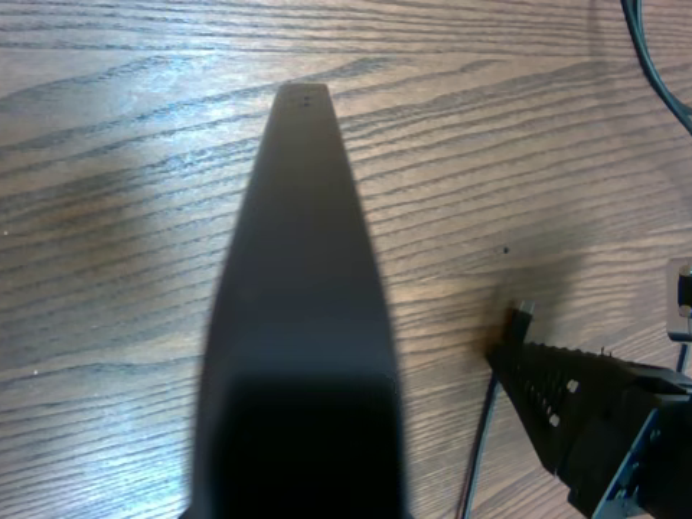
**Of the spot at 205,75 and the spot at 596,156, which has the smaller depth? Answer in a sentence.**
Looking at the spot at 205,75 and the spot at 596,156, what sits nearer the lens is the spot at 205,75.

**Judge whether the spot at 61,289 lies more than 10 in away from the camera. Write 1 for yes and 0 for no.**
0

**The spot at 195,61 closer than 6.1 in to the lens? Write 1 for yes and 0 for no.**
0

